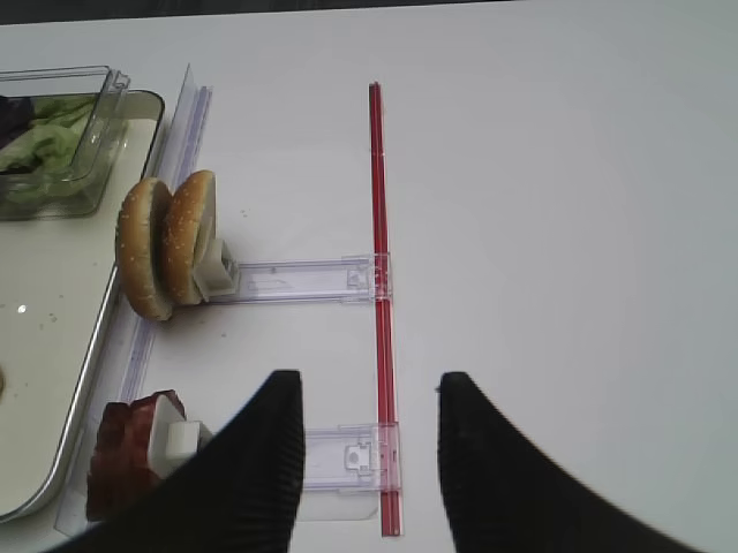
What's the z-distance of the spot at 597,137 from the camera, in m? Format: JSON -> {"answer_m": 0.384}
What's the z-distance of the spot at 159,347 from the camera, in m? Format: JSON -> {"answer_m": 0.316}
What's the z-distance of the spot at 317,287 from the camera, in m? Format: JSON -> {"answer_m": 0.331}
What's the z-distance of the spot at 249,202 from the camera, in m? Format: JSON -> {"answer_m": 0.369}
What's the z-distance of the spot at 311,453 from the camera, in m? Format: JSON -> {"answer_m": 0.284}
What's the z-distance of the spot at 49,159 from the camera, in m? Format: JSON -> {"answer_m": 0.371}
